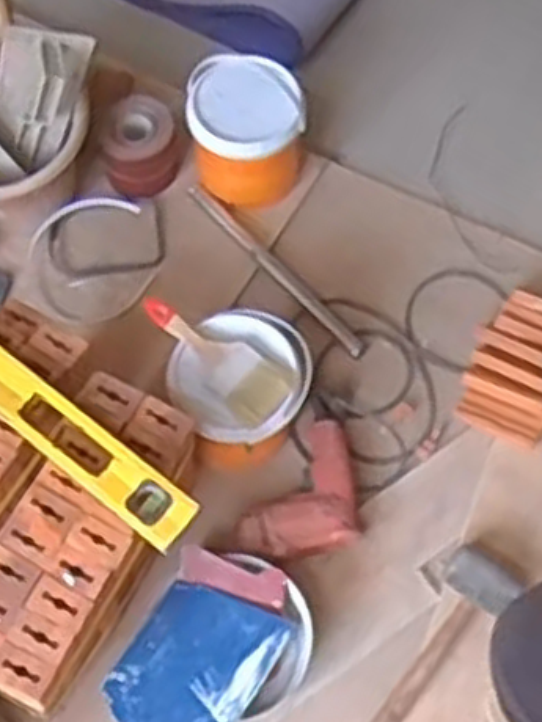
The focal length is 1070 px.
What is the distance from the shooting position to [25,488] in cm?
115.7

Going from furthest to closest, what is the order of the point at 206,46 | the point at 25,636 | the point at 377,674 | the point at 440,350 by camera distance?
the point at 206,46 > the point at 440,350 > the point at 377,674 > the point at 25,636

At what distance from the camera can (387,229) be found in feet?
5.02

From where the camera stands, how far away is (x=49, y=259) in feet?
4.99

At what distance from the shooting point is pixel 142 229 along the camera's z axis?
4.986 feet

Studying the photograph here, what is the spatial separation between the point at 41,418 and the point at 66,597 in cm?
19.4

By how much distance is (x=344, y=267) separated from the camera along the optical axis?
4.973ft

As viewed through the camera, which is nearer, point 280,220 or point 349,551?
point 349,551

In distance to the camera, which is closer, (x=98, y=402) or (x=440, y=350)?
(x=98, y=402)

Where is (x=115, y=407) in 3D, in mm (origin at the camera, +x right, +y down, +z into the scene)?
(-170, 51, 1163)

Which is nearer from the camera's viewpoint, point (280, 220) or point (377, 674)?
point (377, 674)

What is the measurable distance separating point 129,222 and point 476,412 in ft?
1.81

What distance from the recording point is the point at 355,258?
1.52 meters

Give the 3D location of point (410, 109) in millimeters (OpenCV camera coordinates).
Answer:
(246, -444, 1896)

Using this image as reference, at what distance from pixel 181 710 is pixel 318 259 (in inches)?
25.51

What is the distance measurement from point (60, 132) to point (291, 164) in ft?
1.17

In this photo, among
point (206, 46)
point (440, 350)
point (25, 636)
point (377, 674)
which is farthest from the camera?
point (206, 46)

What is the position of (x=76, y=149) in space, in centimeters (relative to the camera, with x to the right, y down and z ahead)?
(-26.6, -28.8, 144.4)

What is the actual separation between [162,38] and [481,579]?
3.173 feet

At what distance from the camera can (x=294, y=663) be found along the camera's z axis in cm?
124.7

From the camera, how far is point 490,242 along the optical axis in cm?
151.9

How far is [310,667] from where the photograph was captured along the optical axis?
1.26m

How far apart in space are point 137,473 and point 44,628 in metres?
0.18
